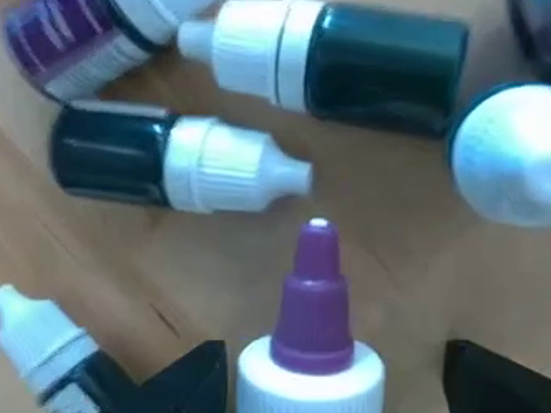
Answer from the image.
**Question:** The arm nudges the dark bottle at [352, 63] directly toward the white cap at [229, 171]. In which image direction does the dark bottle at [352, 63] move, right or left?
**Answer:** left

**Question:** In pixel coordinates with the origin at the top-left and y increasing downward, which has the smaller y value: the white cap at [229, 171] or the dark bottle at [352, 63]?
**Answer:** the dark bottle

